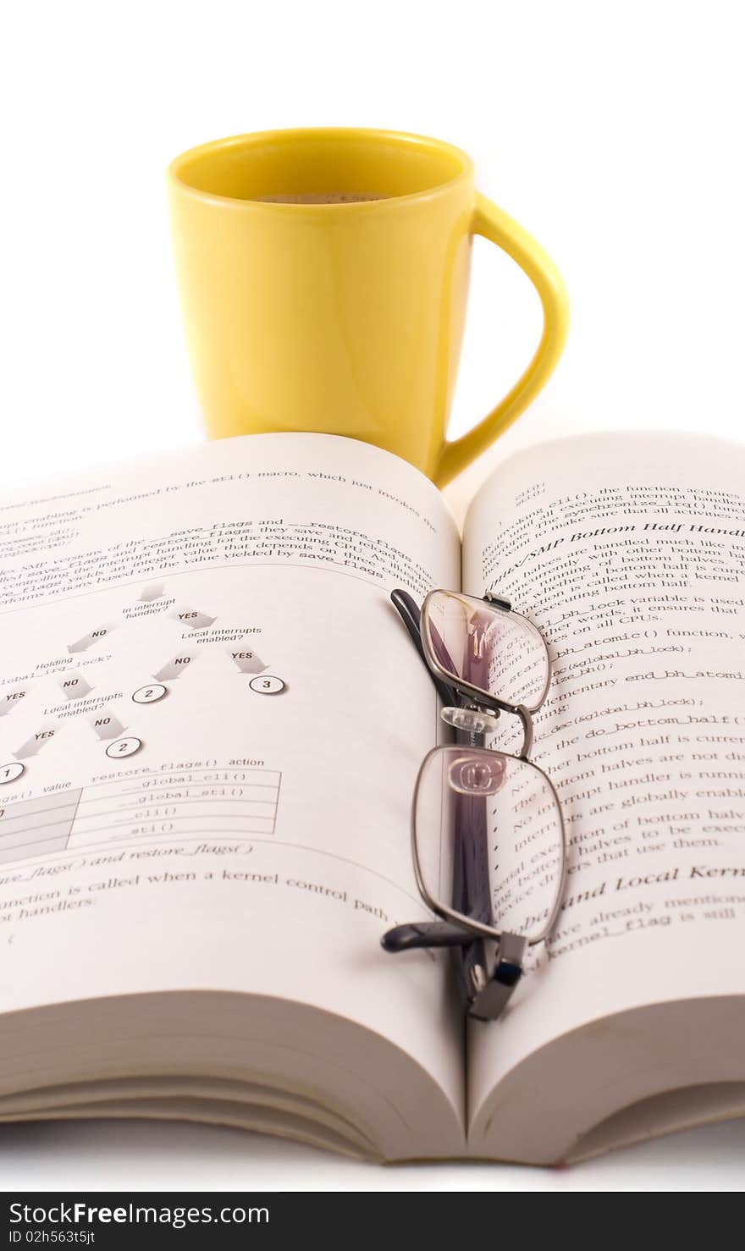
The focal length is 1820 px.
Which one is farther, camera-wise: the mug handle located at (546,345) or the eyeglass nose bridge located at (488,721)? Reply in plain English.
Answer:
The mug handle is further away.
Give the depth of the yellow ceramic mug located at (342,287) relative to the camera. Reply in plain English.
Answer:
53 centimetres.
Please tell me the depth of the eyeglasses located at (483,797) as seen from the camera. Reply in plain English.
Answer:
That's 44 centimetres.
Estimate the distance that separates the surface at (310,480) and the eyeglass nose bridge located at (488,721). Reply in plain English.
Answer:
Somewhere around 11 centimetres.
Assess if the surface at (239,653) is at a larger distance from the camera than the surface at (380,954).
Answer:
Yes
